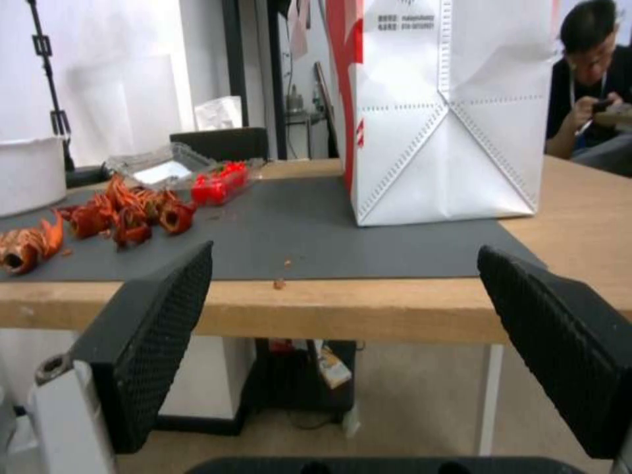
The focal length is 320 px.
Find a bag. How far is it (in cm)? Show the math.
Position in the image: (447, 118)
Opposite edges: (353, 113), (547, 113)
Span in pixels = 547 - 353 = 194 px
Real span ≈ 18.9 cm
Depth = focal length · real span / span in pixels = 320 · 18.9 / 194 = 31.2 cm
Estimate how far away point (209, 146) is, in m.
0.790
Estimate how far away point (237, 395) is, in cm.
117.6
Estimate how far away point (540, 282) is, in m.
0.088
